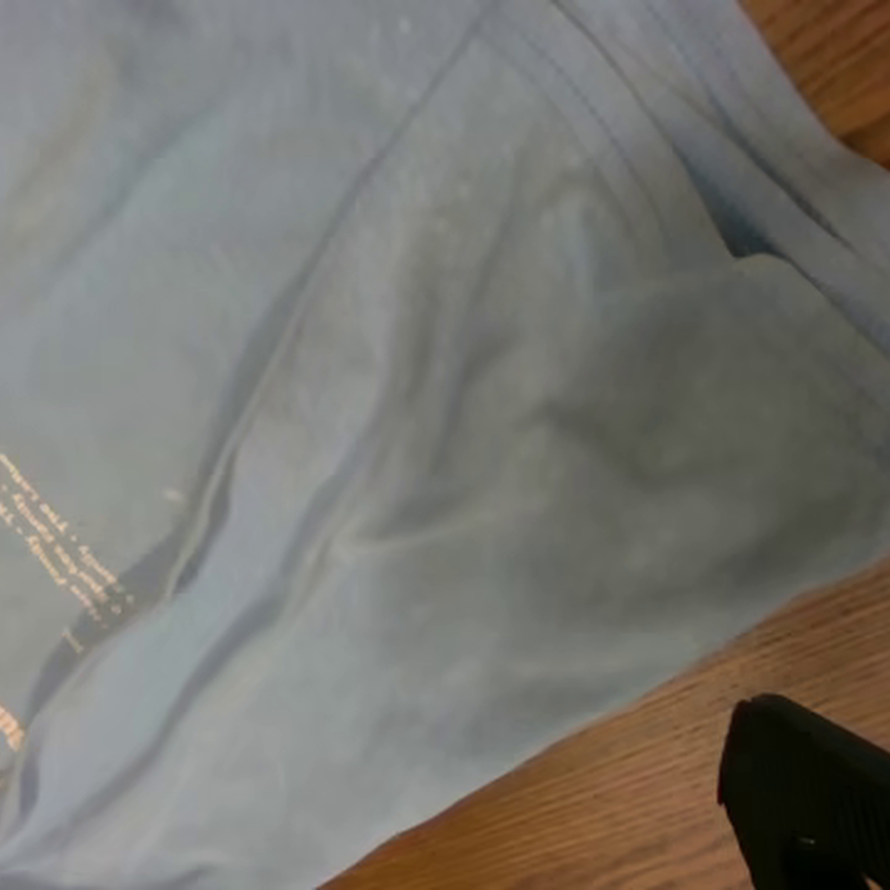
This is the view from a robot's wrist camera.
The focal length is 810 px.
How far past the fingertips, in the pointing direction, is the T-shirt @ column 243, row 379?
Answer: approximately 6.2 inches
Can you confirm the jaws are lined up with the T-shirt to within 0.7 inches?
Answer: no
